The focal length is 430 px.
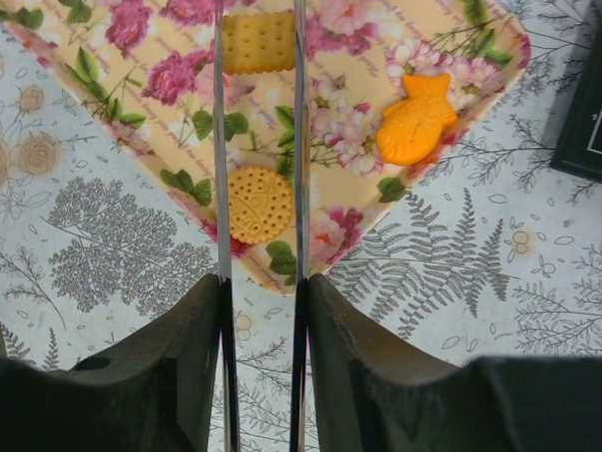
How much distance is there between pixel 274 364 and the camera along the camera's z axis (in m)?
0.275

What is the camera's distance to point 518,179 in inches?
10.68

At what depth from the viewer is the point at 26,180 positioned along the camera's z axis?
284 millimetres

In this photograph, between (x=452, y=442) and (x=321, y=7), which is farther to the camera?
(x=321, y=7)

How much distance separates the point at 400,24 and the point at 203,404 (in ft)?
0.827

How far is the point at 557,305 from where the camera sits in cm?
26.9

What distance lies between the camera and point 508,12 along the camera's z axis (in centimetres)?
27.3

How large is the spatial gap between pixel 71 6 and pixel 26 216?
146mm

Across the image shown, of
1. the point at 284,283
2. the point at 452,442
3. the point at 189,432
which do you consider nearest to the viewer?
the point at 452,442

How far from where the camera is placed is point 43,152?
0.283 m

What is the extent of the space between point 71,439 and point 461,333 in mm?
264

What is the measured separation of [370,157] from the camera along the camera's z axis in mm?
271

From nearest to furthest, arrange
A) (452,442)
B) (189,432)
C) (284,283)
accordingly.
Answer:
(452,442), (189,432), (284,283)

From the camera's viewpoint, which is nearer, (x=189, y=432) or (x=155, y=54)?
(x=189, y=432)

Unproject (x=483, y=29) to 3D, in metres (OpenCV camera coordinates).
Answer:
(0.108, -0.117, 0.268)

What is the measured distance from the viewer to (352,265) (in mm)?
274

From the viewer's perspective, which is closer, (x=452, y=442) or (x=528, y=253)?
(x=452, y=442)

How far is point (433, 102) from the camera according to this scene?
10.09 inches

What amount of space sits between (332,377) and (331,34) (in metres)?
0.238

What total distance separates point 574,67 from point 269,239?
0.686 ft

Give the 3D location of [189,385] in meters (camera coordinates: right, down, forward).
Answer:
(-0.022, 0.031, 0.082)

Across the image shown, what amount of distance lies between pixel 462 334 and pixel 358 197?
104 millimetres

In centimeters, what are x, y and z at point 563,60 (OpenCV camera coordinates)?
(15.6, -9.9, 27.1)
